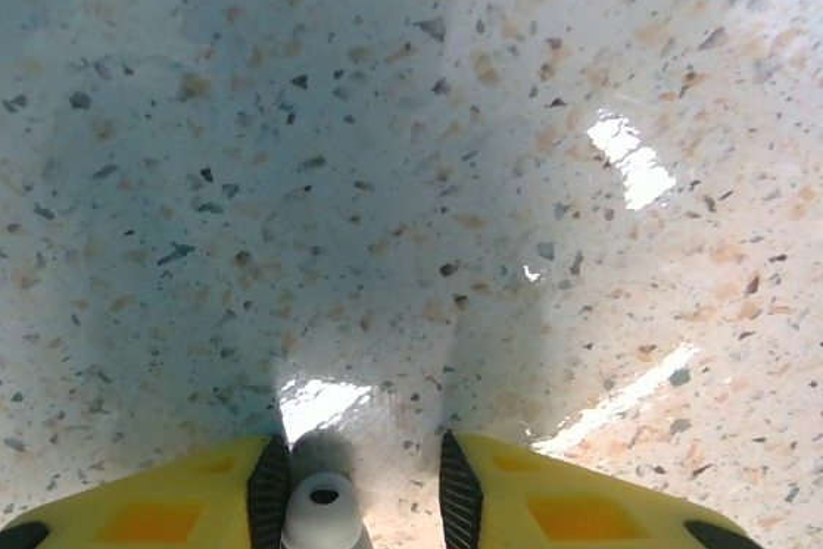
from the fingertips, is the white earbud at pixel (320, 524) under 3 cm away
Yep.

